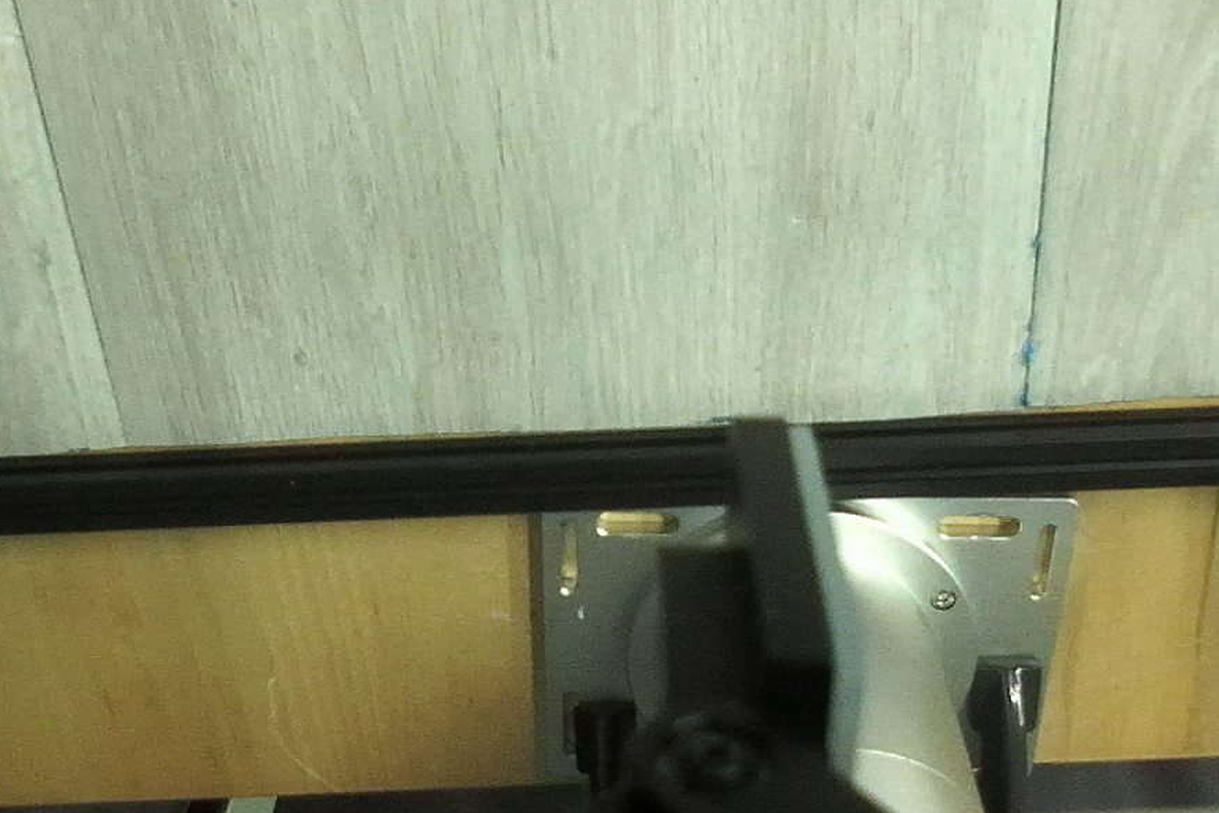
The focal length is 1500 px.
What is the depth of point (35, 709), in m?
0.578
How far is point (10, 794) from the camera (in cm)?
59.9
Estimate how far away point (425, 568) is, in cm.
54.2
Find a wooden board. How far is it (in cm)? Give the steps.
Location: (537, 31)
Edges: (42, 90), (1047, 90)
Apparent size = 1047 − 42 = 1005 px
Actual size ≈ 30.4 cm
Depth = focal length × actual size ÷ apparent size = 1500 × 30.4 ÷ 1005 = 45.4 cm
